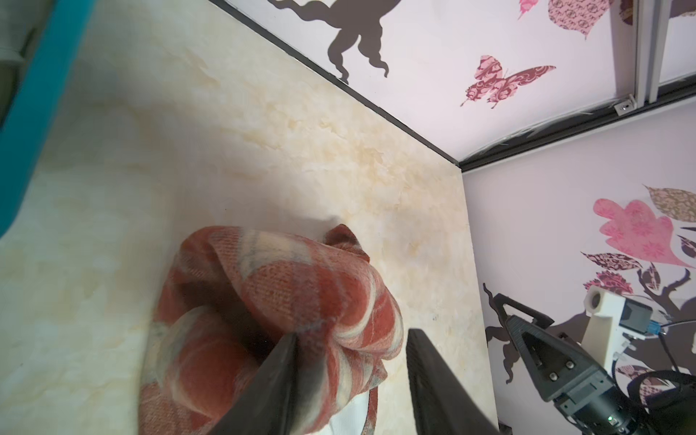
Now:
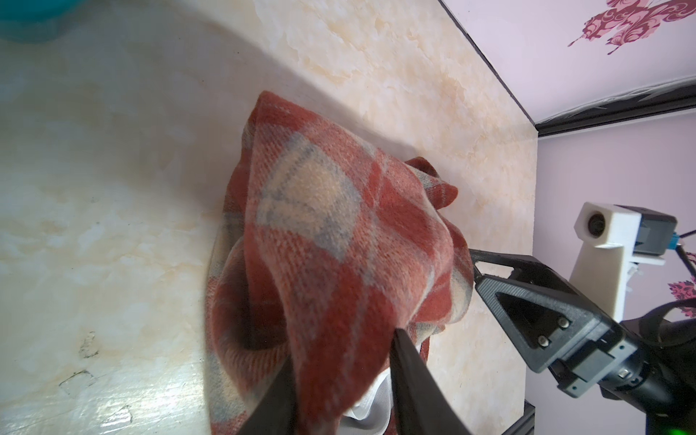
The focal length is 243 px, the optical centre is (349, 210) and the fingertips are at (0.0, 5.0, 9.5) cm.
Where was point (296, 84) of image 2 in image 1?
[216, 191]
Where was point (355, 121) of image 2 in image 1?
[277, 207]
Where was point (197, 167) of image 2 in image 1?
[121, 288]
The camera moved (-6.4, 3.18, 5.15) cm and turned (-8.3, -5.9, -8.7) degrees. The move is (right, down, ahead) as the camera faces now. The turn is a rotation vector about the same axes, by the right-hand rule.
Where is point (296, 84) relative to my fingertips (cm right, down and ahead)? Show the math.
In image 1: (216, 191)
Lens distortion: small, but non-square pixels can throw off triangulation
Depth ≈ 23.1 cm
Right of the camera ≈ -5.1 cm
Down from the camera ≈ -11.2 cm
From the fingertips = (right, down, depth) − fingertips = (-5.1, -11.2, 23.1) − (0.0, 5.0, 9.5) = (-5.1, -16.2, 13.6) cm
If I closed now, would that point be between the fingertips? no
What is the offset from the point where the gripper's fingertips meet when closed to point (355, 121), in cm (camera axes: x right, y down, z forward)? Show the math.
In image 1: (277, 207)
Lens distortion: small
Corrected for the turn = (277, 207) rotated by (8.3, 5.9, 8.7) degrees = (306, 163)
Shift in x = 306 − 355 = -49 px
Pixels from centre = 306 − 349 = -43 px
Depth = (focal length × move right − pixels from centre × move ahead) / shift = (243 × (-6.4) − (-43) × 5.15) / (-49) = (-1555.2 − (-221.45)) / (-49) = -1333.75 / (-49) = 27.2 cm
Right of the camera ≈ 0.6 cm
Down from the camera ≈ -9.3 cm
From the fingertips = (right, down, depth) − fingertips = (0.6, -9.3, 27.2) − (0.0, 5.0, 9.5) = (0.6, -14.3, 17.7) cm
If I closed now, would that point be between the fingertips? no
